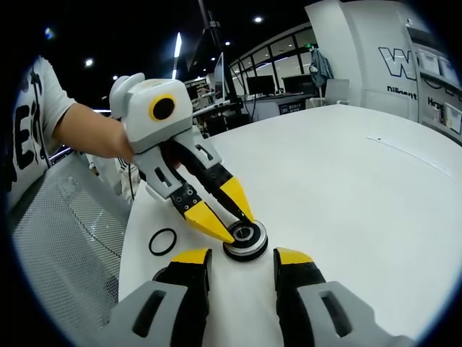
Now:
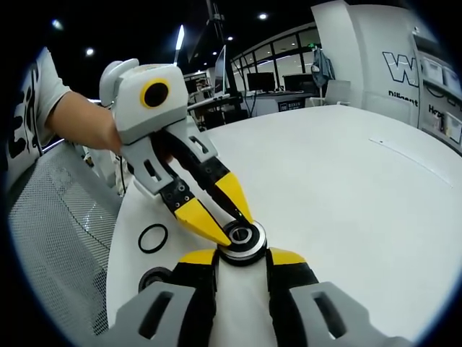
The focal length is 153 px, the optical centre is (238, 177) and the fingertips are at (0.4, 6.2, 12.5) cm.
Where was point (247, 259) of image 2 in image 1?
[249, 255]
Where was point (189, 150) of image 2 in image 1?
[195, 158]
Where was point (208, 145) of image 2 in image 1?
[212, 152]
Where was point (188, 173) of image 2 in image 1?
[195, 178]
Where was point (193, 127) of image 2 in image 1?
[198, 136]
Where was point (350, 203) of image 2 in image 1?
[349, 202]
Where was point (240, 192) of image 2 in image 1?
[243, 195]
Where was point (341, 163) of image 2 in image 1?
[340, 164]
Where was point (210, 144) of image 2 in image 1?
[214, 152]
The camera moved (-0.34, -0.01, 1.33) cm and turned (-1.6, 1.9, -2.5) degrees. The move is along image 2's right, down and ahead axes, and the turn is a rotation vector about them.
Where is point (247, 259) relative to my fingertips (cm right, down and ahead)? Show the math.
Match in image 1: (249, 255)
Lens distortion: small
With the camera's turn undone = (249, 255) rotated by (1.6, -1.9, 2.5) degrees = (241, 250)
Shift in y = 250 - 259 = -9 px, too small to triangulate
Estimated depth ≈ 10.9 cm
Right of the camera ≈ 0.7 cm
Down from the camera ≈ 6.5 cm
From the fingertips = (right, down, depth) - fingertips = (0.7, 6.5, 10.9) - (0.4, 6.2, 12.5) = (0.3, 0.3, -1.6) cm
Is that point where the fingertips would close? yes
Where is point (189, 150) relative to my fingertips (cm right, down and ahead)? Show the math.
Match in image 1: (195, 158)
Lens distortion: small
With the camera's turn undone = (195, 158) rotated by (1.6, -1.9, 2.5) degrees = (190, 151)
Shift in x = 190 - 189 = 1 px, too small to triangulate
Estimated depth ≈ 13.2 cm
Right of the camera ≈ -4.4 cm
Down from the camera ≈ -2.5 cm
From the fingertips = (right, down, depth) - fingertips = (-4.4, -2.5, 13.2) - (0.4, 6.2, 12.5) = (-4.8, -8.7, 0.7) cm
Is that point where the fingertips would close? no
